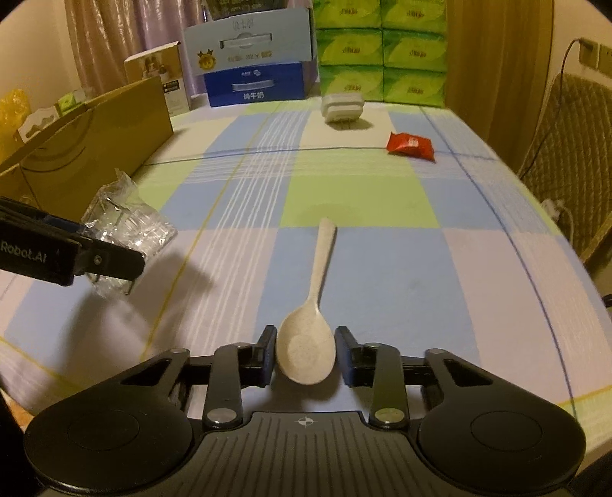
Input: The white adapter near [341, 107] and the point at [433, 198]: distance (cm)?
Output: Straight line: 21 centimeters.
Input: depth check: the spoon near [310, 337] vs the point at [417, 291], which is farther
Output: The more distant is the point at [417, 291].
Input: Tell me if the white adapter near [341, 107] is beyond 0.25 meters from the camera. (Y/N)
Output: Y
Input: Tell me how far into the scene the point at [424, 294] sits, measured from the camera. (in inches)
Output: Looks like 8 inches.
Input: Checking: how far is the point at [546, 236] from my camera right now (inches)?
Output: About 9 inches.
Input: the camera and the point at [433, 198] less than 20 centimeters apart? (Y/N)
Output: N
